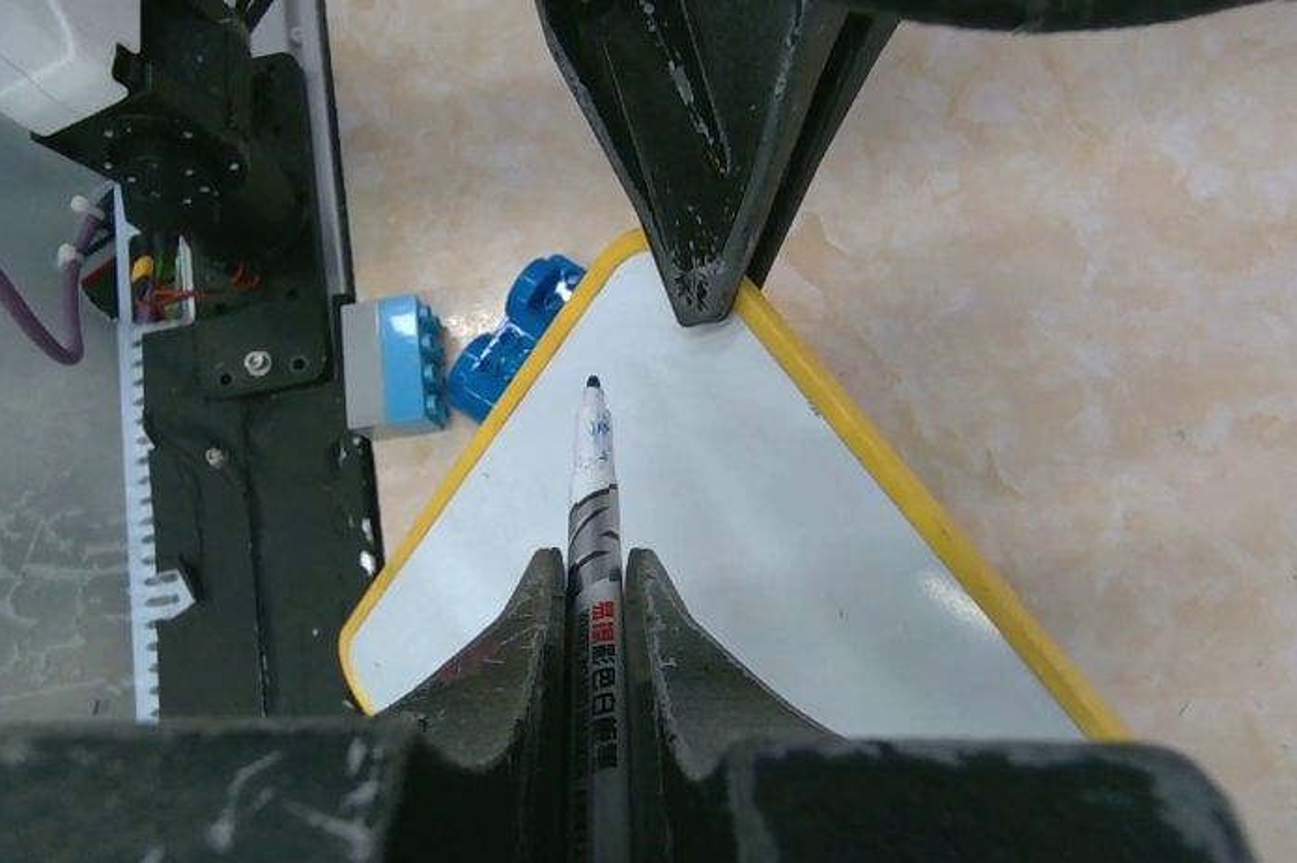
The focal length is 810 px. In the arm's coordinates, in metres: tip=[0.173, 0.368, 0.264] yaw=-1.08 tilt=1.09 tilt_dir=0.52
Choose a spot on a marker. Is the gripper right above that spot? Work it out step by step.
Marker: pixel (600, 798)
Where the gripper would land: (641, 611)
Error right in the image ≈ 0.002 m
Error up in the image ≈ -0.032 m
Image right, in the arm's axes = (cos(yaw), sin(yaw)) = (cos(-1.08), sin(-1.08)) = (0.471, -0.882)
Image up, in the arm's axes = (-sin(yaw), cos(yaw)) = (0.882, 0.471)
Move = error right × image right + error up × image up = 0.002 × (0.471, -0.882) + (-0.032) × (0.882, 0.471) = (-0.027, -0.017) m
Target = tip + move = (0.173, 0.368) + (-0.027, -0.017) = (0.146, 0.351) m
Length of the move = √((-0.027)² + (-0.017)²) = 0.032 m
Lined up (within 0.02 m)? 0.032 ≥ 0.02, so no
